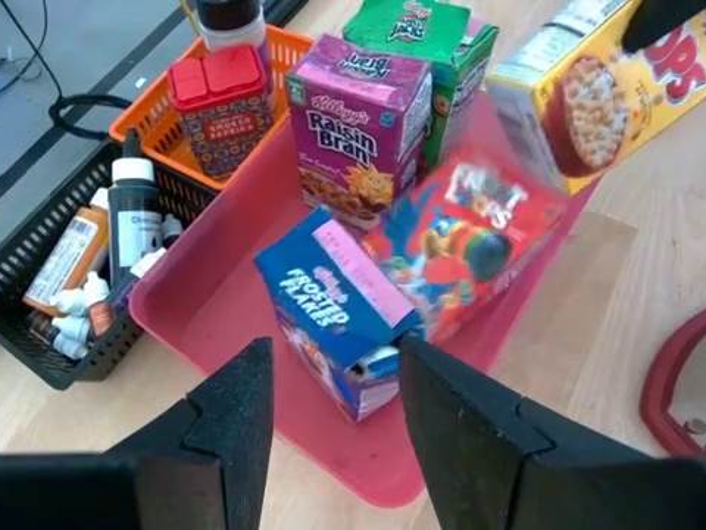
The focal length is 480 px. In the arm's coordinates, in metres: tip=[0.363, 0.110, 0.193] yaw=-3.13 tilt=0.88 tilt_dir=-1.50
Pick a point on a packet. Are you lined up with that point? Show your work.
Packet: at (346, 311)
Going straight down, the gripper lands at: (332, 470)
Offset right in the image ≈ 0.008 m
Offset up in the image ≈ 0.046 m
Image right, in the arm's axes = (cos(yaw), sin(yaw)) = (cos(-3.13), sin(-3.13)) = (-1.000, -0.012)
Image up, in the arm's axes = (-sin(yaw), cos(yaw)) = (0.012, -1.000)
Move = offset right * image right + offset up * image up = 0.008 * (-1.000, -0.012) + 0.046 * (0.012, -1.000) = (-0.007, -0.046) m
Goal = tip + move = (0.363, 0.110) + (-0.007, -0.046) = (0.356, 0.064) m
Distance to move = sqrt((-0.007)^2 + (-0.046)^2) = 0.047 m
Lined up (within 0.02 m)? 0.047 >= 0.02, so no
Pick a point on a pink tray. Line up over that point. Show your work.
Pink tray: at (202, 306)
Going straight down, the gripper lands at: (332, 470)
Offset right in the image ≈ -0.086 m
Offset up in the image ≈ 0.107 m
Image right, in the arm's axes = (cos(yaw), sin(yaw)) = (cos(-3.13), sin(-3.13)) = (-1.000, -0.012)
Image up, in the arm's axes = (-sin(yaw), cos(yaw)) = (0.012, -1.000)
Move = offset right * image right + offset up * image up = -0.086 * (-1.000, -0.012) + 0.107 * (0.012, -1.000) = (0.087, -0.106) m
Goal = tip + move = (0.363, 0.110) + (0.087, -0.106) = (0.450, 0.004) m
Distance to move = sqrt(0.087^2 + (-0.106)^2) = 0.137 m
Lined up already (within 0.02 m)? 0.137 >= 0.02, so no
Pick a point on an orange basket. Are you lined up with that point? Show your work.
Orange basket: at (149, 117)
Going straight down, the gripper lands at: (332, 470)
Offset right in the image ≈ -0.129 m
Offset up in the image ≈ 0.250 m
Image right, in the arm's axes = (cos(yaw), sin(yaw)) = (cos(-3.13), sin(-3.13)) = (-1.000, -0.012)
Image up, in the arm's axes = (-sin(yaw), cos(yaw)) = (0.012, -1.000)
Move = offset right * image right + offset up * image up = -0.129 * (-1.000, -0.012) + 0.250 * (0.012, -1.000) = (0.132, -0.248) m
Goal = tip + move = (0.363, 0.110) + (0.132, -0.248) = (0.495, -0.138) m
Distance to move = sqrt(0.132^2 + (-0.248)^2) = 0.281 m
Lined up (within 0.02 m)? 0.281 >= 0.02, so no
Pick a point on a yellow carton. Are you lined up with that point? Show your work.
Yellow carton: at (587, 97)
Going straight down, the gripper lands at: (332, 470)
Offset right in the image ≈ 0.130 m
Offset up in the image ≈ 0.147 m
Image right, in the arm's axes = (cos(yaw), sin(yaw)) = (cos(-3.13), sin(-3.13)) = (-1.000, -0.012)
Image up, in the arm's axes = (-sin(yaw), cos(yaw)) = (0.012, -1.000)
Move = offset right * image right + offset up * image up = 0.130 * (-1.000, -0.012) + 0.147 * (0.012, -1.000) = (-0.128, -0.149) m
Goal = tip + move = (0.363, 0.110) + (-0.128, -0.149) = (0.235, -0.039) m
Distance to move = sqrt((-0.128)^2 + (-0.149)^2) = 0.196 m
Lined up (within 0.02 m)? 0.196 >= 0.02, so no
